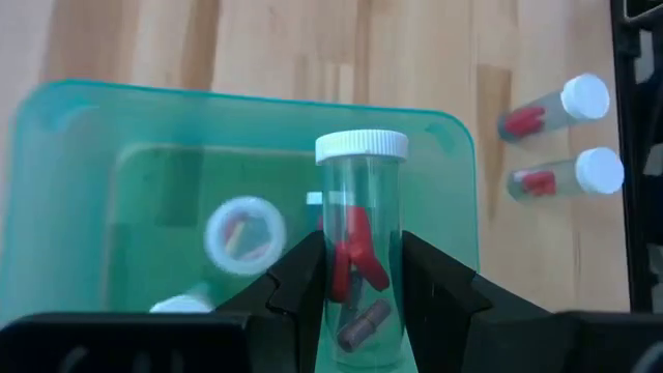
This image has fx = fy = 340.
> For a person standing opposite the camera and facing it, which side of the white round cap at pixel 585,94 is the bottle at pixel 359,155 on from their point of view, left or right?
[1] left [2] right
2
> Consider two claims. First: the white round cap at pixel 585,94 is farther from the lens than the bottle at pixel 359,155. Second: the bottle at pixel 359,155 is farther from the lens than the white round cap at pixel 585,94. Which one is wrong, the second claim or the first claim?
[1] the second claim [2] the first claim
1
> Approaching the white round cap at pixel 585,94 to sweep it apart from the bottle at pixel 359,155: come at it from the right or left, in camera terms?
[1] left [2] right
1
> Under the rule 'ignore the white round cap at pixel 585,94 unless it is the nearer of it and the bottle at pixel 359,155 to the lens', is the white round cap at pixel 585,94 ignored?
[1] yes [2] no
1
